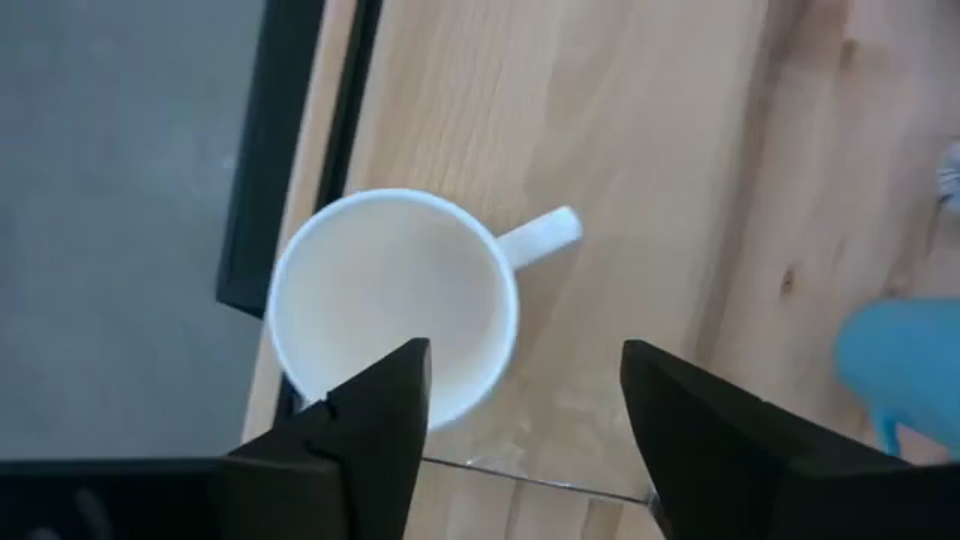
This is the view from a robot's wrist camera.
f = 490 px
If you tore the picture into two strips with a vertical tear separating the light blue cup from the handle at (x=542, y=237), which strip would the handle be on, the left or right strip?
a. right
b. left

b

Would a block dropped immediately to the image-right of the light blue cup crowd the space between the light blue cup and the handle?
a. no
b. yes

a

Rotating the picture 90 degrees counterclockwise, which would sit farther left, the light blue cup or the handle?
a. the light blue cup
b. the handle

b

